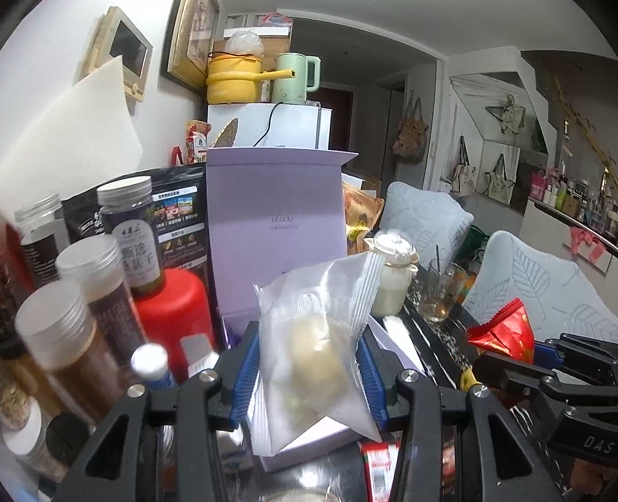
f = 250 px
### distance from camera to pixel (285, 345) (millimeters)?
92 mm, roughly.

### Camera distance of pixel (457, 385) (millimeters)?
Approximately 308 mm.

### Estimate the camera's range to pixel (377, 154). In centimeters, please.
Around 314.0 cm.

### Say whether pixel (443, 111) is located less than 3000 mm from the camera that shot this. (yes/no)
yes

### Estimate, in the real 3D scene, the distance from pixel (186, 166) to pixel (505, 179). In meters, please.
Around 2.766 m.

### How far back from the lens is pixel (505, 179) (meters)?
Close to 1.883 m.

